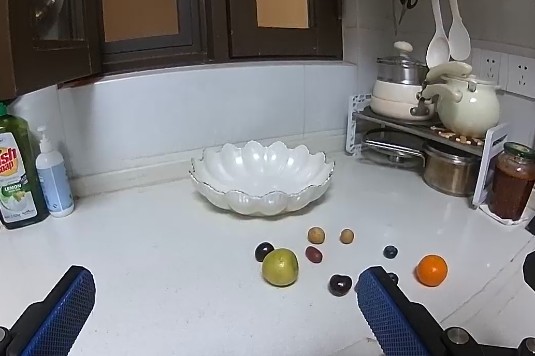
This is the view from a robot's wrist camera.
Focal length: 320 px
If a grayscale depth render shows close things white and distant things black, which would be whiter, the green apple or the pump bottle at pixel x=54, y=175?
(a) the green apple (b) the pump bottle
a
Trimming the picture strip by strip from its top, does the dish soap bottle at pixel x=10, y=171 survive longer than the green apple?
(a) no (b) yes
a
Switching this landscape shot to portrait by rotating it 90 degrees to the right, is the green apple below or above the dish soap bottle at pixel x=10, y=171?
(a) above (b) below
b
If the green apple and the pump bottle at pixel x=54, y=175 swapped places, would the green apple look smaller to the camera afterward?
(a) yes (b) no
a
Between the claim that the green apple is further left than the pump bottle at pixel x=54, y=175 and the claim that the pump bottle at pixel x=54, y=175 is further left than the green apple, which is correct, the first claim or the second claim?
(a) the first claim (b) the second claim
b
